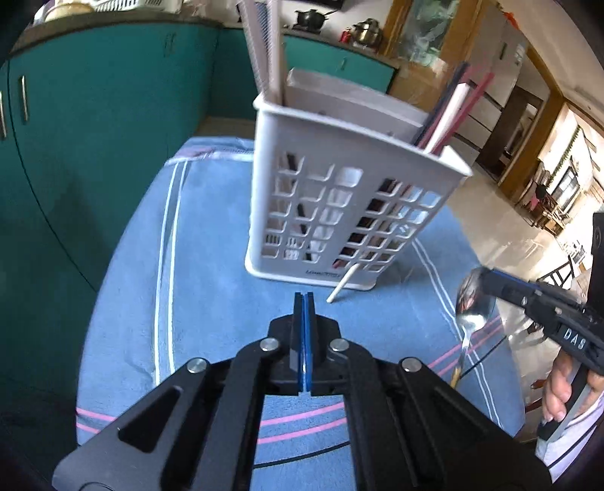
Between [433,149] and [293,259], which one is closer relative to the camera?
[433,149]

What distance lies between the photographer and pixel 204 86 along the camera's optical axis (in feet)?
3.903

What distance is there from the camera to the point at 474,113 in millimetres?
1308

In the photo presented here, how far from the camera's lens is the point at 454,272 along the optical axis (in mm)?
286

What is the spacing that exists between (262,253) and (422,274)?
0.205m

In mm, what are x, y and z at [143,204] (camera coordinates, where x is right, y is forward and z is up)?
(-187, 227, 42)

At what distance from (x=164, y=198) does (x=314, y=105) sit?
20.0 cm

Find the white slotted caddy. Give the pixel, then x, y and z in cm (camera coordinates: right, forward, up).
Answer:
(340,181), at (2.3, 13.5, 3.5)

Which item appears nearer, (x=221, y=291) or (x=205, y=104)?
(x=221, y=291)

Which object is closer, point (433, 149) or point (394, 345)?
point (433, 149)

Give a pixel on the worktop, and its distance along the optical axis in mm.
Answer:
(125,302), 153 mm

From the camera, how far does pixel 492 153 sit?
313.5 centimetres

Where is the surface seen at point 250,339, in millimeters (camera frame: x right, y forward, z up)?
(-41, 170, -79)

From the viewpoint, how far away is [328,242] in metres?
0.182

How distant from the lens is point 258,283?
0.207m

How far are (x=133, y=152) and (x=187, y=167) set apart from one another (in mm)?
613

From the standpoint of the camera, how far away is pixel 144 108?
616 mm

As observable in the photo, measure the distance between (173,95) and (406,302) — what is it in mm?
1195

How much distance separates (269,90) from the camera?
0.426ft

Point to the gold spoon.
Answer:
[470, 306]
